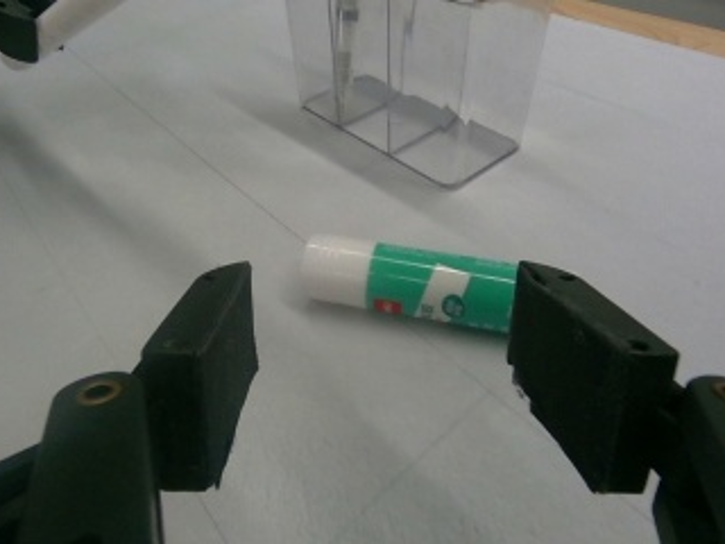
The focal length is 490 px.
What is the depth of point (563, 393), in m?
0.083
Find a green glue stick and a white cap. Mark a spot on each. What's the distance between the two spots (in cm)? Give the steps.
Green glue stick: at (433, 286), depth: about 17.0 cm
White cap: at (334, 270), depth: about 17.9 cm
Difference across the image: about 3.5 cm
Depth difference = 17.9 - 17.0 = 0.9 cm
Straight-line distance = sqrt(difference across the image^2 + depth difference^2) = sqrt(3.5^2 + 0.9^2) = 3.6 cm
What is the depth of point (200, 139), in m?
0.290
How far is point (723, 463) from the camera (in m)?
0.055
